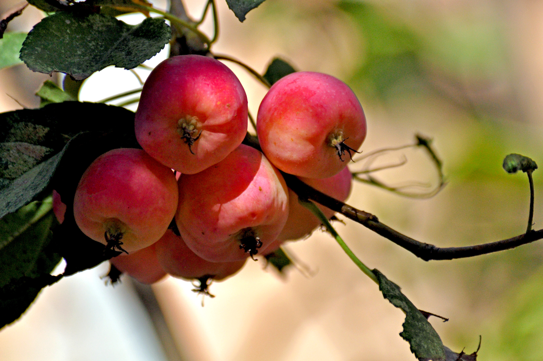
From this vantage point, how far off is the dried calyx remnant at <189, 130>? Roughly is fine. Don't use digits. One hundred forty-five millimetres
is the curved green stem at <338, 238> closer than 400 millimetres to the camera Yes
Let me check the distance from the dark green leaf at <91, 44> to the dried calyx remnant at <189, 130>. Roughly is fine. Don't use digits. Thirty-nine millimetres
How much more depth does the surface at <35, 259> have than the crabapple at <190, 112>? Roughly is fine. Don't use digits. Forty-eight millimetres
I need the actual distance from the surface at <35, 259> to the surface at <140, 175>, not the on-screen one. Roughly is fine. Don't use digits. Seventy-two millimetres
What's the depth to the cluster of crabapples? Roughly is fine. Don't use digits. One hundred fifty-nine millimetres
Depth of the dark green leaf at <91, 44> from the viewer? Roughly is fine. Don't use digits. One hundred fifty-six millimetres
